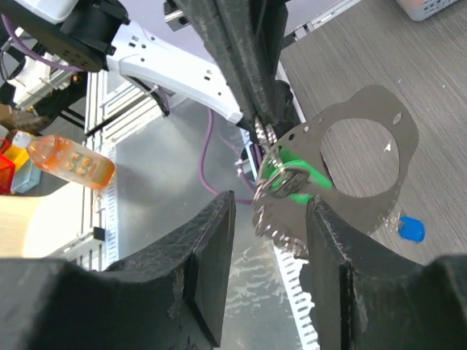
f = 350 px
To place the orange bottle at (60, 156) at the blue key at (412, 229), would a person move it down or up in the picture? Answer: Down
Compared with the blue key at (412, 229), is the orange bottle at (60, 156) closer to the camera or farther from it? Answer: Farther
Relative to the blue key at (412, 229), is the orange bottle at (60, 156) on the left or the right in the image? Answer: Left
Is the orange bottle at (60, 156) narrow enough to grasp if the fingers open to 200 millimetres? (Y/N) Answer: Y
